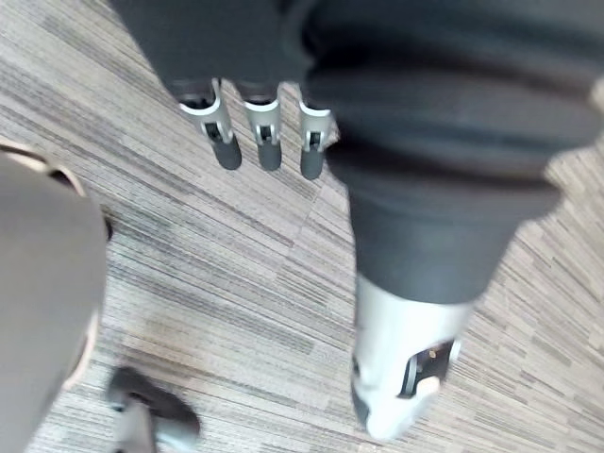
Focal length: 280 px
**Question:** Which of pixel x=397, y=231 and pixel x=202, y=282 is the camera farther from?
**Answer:** pixel x=202, y=282

**Question:** What's the range from the camera to pixel x=500, y=269, in centimetres? A rough figure will do. Digits only.
**Answer:** 81

**Question:** Work out how far pixel x=302, y=430 is from the camera's viewpoint. Report lengths in centimetres. A rough figure will do. Digits only.
**Answer:** 66

**Question:** Tell me the distance from the viewpoint to pixel x=525, y=122. Report lengths in centimetres. A rough figure will do. Digits only.
**Answer:** 5

**Question:** Distance of pixel x=16, y=307 from camera < 9 cm? Yes or no?
**Answer:** No.

**Question:** Tell me the distance between the camera and pixel x=98, y=41. Report lengths in centimetres. A rough figure will do. Digits only.
**Answer:** 49

**Question:** How far off is pixel x=525, y=122 from pixel x=202, y=282, in centimetres? A rough figure will do. Digits only.
**Answer:** 59

**Question:** how far between pixel x=397, y=231 and pixel x=302, y=430
Report lengths in centimetres. A rough figure will do. Digits only.
**Answer:** 74

